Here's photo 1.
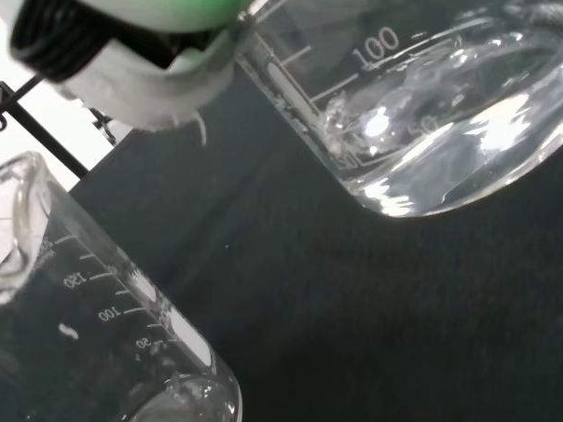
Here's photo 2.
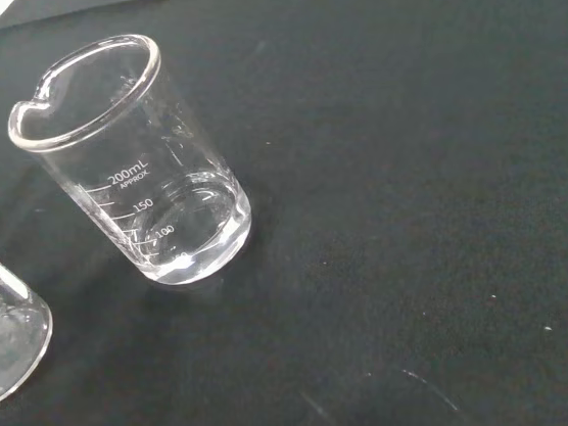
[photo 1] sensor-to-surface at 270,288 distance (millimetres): 226
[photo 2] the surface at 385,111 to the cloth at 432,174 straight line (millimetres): 57
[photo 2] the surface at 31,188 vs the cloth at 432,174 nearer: cloth at 432,174
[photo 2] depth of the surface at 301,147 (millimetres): 332
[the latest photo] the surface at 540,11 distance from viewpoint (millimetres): 329
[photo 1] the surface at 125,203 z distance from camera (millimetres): 393
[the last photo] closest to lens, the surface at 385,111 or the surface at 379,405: surface at 379,405
